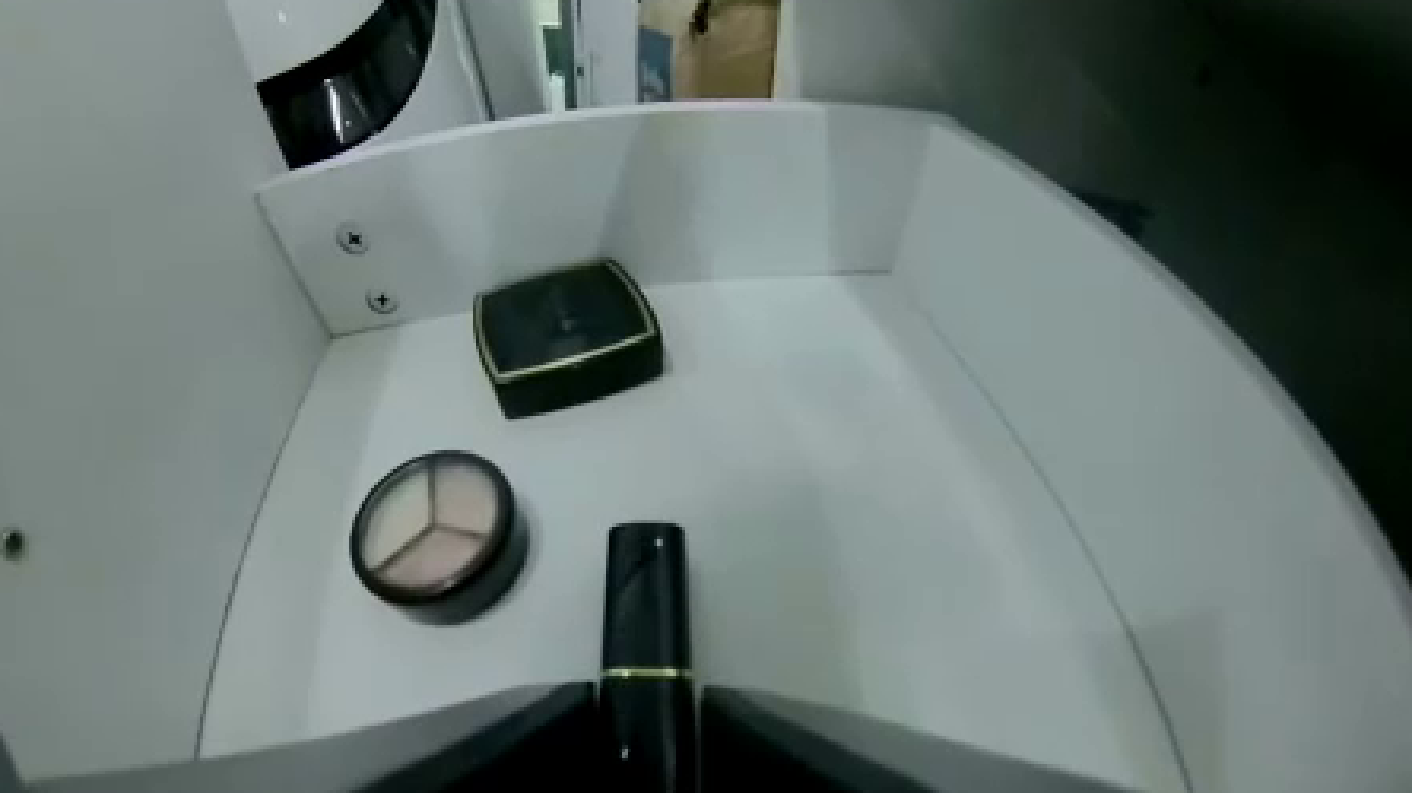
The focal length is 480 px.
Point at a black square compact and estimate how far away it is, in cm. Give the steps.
Position in the image: (563, 334)
Edges: (484, 360), (652, 312)
Span in the image = √((652 - 484)² + (360 - 312)²) = 175 px
Physical span ≈ 6.3 cm
Depth = focal length · physical span / span in the image = 480 · 6.3 / 175 = 17.3 cm
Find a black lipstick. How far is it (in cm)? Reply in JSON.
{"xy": [645, 620], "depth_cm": 12.1}
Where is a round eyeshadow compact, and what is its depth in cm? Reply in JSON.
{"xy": [442, 531], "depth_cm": 12.5}
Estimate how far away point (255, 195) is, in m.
0.147
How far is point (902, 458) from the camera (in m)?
0.152
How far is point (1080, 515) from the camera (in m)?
0.125
